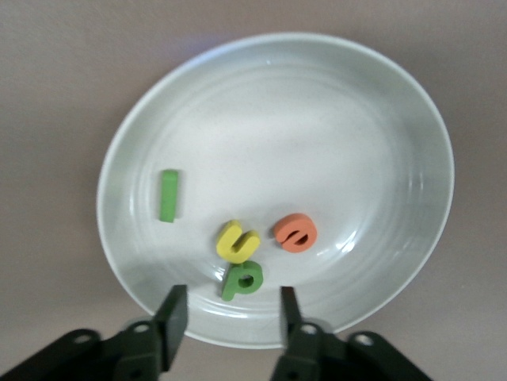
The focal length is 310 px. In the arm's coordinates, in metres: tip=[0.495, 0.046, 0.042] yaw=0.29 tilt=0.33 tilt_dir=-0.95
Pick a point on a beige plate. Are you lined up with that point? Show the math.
Beige plate: pixel (397, 118)
Where the gripper would land: (231, 263)
Error right in the picture ≈ 0.092 m
Error up in the picture ≈ 0.089 m
Picture right, in the arm's axes = (cos(yaw), sin(yaw)) = (cos(0.29), sin(0.29)) = (0.958, 0.286)
Picture up, in the arm's axes = (-sin(yaw), cos(yaw)) = (-0.286, 0.958)
Move = error right × picture right + error up × picture up = 0.092 × (0.958, 0.286) + 0.089 × (-0.286, 0.958) = (0.063, 0.112) m
New position = tip + move = (0.495, 0.046) + (0.063, 0.112) = (0.558, 0.158) m
Distance to move = √(0.063² + 0.112²) = 0.129 m
Lined up (within 0.02 m)? 0.129 ≥ 0.02, so no
